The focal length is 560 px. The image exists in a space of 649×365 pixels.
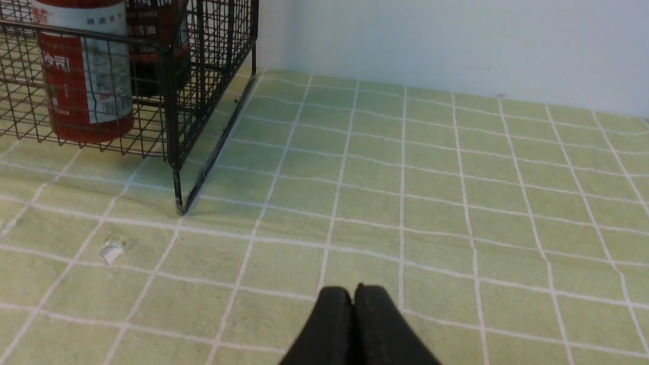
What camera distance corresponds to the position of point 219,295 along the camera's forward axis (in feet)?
1.090

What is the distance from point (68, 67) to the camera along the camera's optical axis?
352 millimetres

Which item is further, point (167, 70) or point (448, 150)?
point (448, 150)

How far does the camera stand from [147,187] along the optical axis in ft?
1.346

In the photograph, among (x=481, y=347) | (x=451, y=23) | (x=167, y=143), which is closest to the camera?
(x=481, y=347)

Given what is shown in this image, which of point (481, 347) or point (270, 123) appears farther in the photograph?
point (270, 123)

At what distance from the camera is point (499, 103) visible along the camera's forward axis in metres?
0.579

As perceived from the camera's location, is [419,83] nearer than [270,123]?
No

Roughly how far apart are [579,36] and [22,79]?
1.710ft

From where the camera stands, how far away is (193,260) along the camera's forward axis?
354 mm

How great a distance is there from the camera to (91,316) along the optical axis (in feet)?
1.025

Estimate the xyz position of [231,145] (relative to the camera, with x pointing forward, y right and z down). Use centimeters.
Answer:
(46.7, -7.7, -3.1)

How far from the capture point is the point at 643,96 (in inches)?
22.69

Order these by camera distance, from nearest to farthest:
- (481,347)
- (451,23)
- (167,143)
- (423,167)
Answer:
(481,347) < (167,143) < (423,167) < (451,23)

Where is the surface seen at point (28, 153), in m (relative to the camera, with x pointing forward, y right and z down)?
(0.429, -0.223, -0.022)

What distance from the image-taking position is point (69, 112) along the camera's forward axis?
375mm

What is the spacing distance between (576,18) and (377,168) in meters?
0.257

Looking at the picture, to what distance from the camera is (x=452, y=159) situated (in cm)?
48.4

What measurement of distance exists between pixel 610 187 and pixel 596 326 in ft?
0.564

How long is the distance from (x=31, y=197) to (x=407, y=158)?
0.941 ft

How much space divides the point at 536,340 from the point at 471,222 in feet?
0.356

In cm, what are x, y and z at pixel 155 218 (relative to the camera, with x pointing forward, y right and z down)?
(38.3, -11.4, 2.5)

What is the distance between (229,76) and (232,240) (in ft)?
0.558
